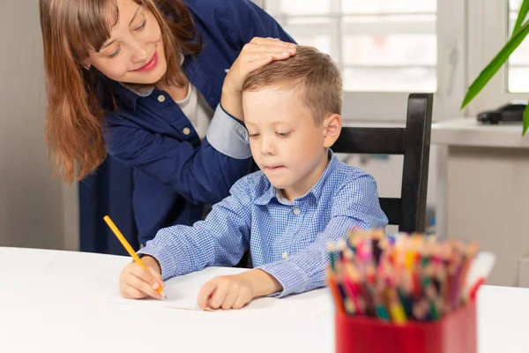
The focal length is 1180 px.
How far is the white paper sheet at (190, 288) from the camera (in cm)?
169.4
